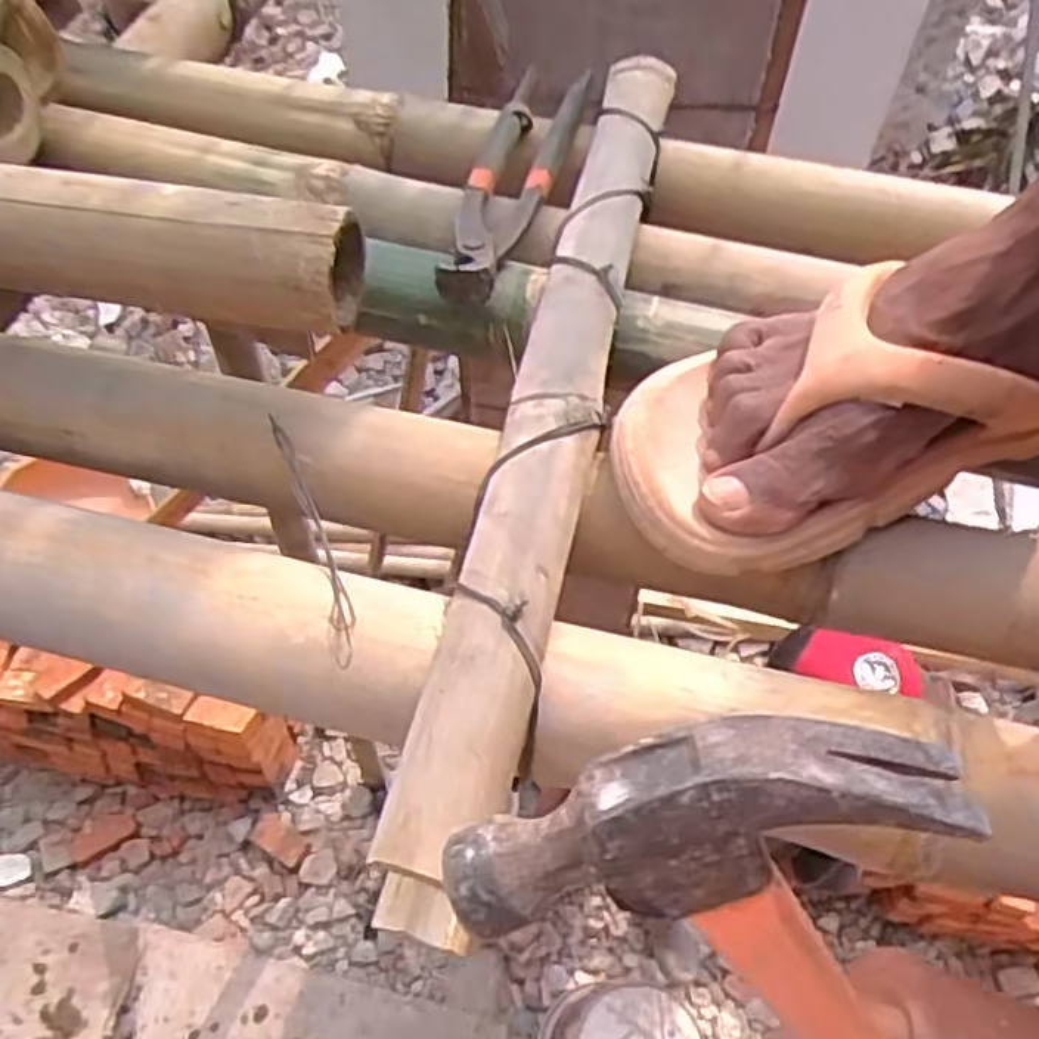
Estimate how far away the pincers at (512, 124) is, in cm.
49.6
